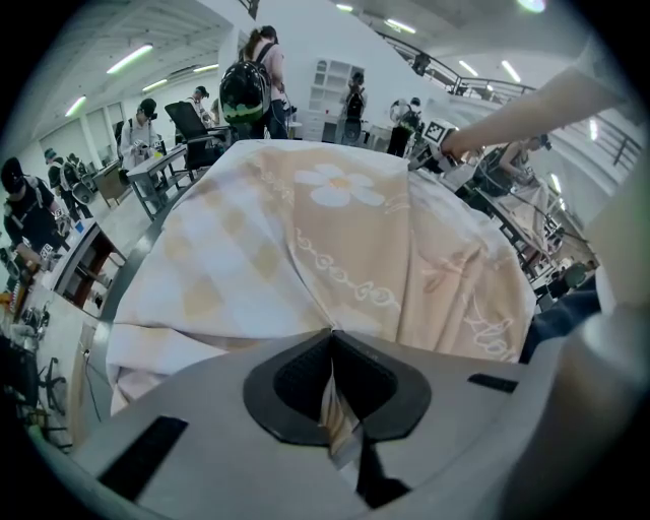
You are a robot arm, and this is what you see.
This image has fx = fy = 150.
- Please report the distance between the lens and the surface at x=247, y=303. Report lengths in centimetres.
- Roughly 12.6 cm.
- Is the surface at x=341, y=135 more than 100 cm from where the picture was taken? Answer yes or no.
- Yes.
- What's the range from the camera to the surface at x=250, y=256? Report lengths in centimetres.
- Roughly 14.2 cm.
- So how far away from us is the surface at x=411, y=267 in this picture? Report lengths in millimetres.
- Roughly 166 mm.
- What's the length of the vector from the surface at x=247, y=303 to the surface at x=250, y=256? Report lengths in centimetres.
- Roughly 4.5 cm.
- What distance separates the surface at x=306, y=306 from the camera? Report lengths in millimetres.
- Roughly 131 mm.
